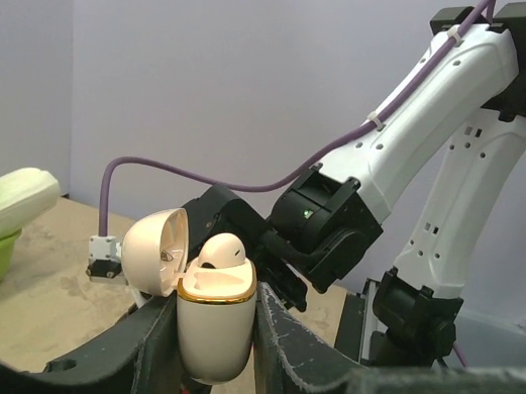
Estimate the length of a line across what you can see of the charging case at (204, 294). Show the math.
Real span ≈ 4.9 cm
Opposite edges: (152, 214), (248, 360)
Apparent span = √((248 - 152)² + (360 - 214)²) = 175 px
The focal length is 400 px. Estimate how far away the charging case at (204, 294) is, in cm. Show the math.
Depth = focal length · real span / apparent span = 400 · 4.9 / 175 = 11.2 cm
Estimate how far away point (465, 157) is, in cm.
38.6
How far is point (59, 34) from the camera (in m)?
0.818
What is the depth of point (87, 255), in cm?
68.2
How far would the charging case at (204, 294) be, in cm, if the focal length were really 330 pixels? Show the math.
Depth = focal length · real span / apparent span = 330 · 4.9 / 175 = 9.2 cm
